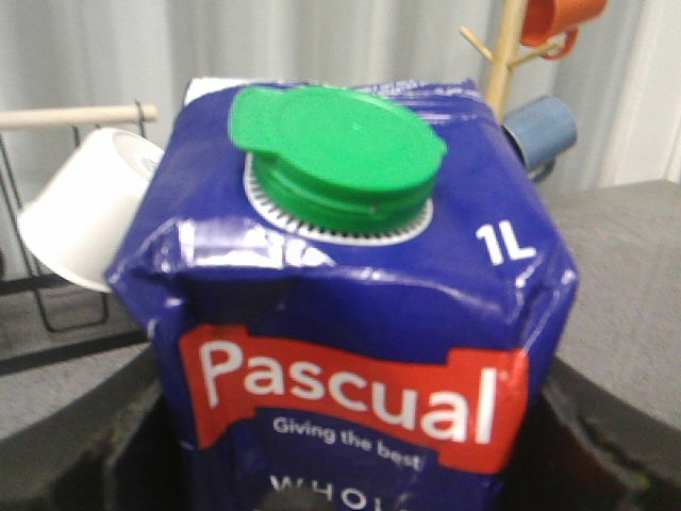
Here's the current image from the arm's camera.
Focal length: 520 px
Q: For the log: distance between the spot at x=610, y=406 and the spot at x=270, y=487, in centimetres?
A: ~5.3cm
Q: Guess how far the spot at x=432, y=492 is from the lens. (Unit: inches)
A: ~3.2in
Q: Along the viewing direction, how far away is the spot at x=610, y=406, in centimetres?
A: ~7.6cm
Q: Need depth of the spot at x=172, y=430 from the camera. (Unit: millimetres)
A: ~84mm
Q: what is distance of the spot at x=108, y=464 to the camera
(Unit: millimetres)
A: ~69mm
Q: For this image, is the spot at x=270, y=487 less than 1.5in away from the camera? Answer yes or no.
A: no
